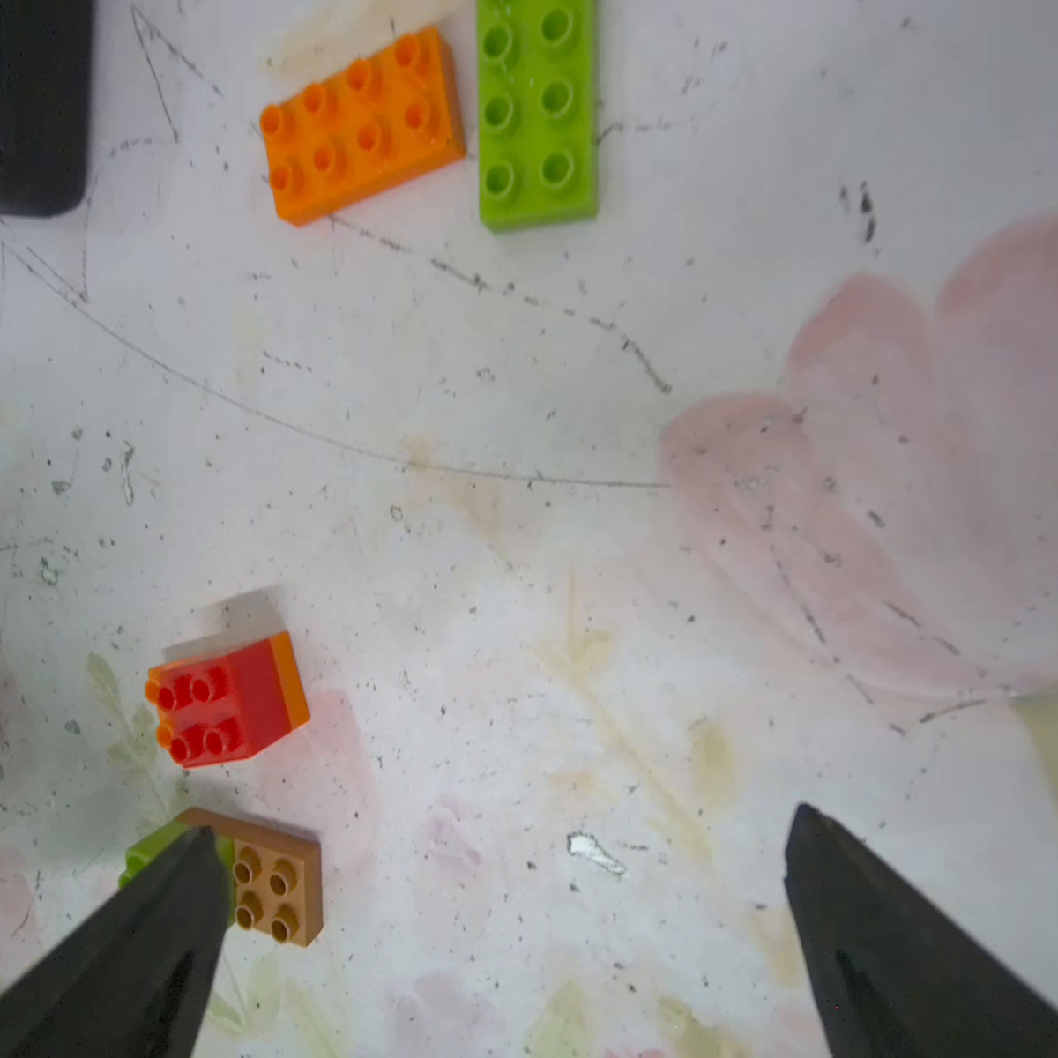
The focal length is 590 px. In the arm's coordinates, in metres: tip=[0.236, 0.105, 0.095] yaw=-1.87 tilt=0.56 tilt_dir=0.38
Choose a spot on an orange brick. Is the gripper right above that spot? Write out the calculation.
Orange brick: at (371, 126)
Spot straight below the gripper: (610, 694)
Offset right in the picture ≈ -0.068 m
Offset up in the picture ≈ 0.154 m
Picture right, in the arm's axes = (cos(yaw), sin(yaw)) = (cos(-1.87), sin(-1.87)) = (-0.295, -0.956)
Picture up, in the arm's axes = (-sin(yaw), cos(yaw)) = (0.956, -0.295)
Move = offset right * picture right + offset up * picture up = -0.068 * (-0.295, -0.956) + 0.154 * (0.956, -0.295) = (0.167, 0.020) m
Goal = tip + move = (0.236, 0.105) + (0.167, 0.020) = (0.403, 0.125) m
Distance to move = sqrt(0.167^2 + 0.020^2) = 0.168 m
Lined up (within 0.02 m)? 0.168 >= 0.02, so no
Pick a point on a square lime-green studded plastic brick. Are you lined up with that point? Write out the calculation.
Square lime-green studded plastic brick: at (536, 38)
Spot straight below the gripper: (610, 694)
Offset right in the picture ≈ -0.017 m
Offset up in the picture ≈ 0.164 m
Picture right, in the arm's axes = (cos(yaw), sin(yaw)) = (cos(-1.87), sin(-1.87)) = (-0.295, -0.956)
Picture up, in the arm's axes = (-sin(yaw), cos(yaw)) = (0.956, -0.295)
Move = offset right * picture right + offset up * picture up = -0.017 * (-0.295, -0.956) + 0.164 * (0.956, -0.295) = (0.162, -0.032) m
Goal = tip + move = (0.236, 0.105) + (0.162, -0.032) = (0.398, 0.073) m
Distance to move = sqrt(0.162^2 + (-0.032)^2) = 0.165 m
Lined up (within 0.02 m)? 0.165 >= 0.02, so no
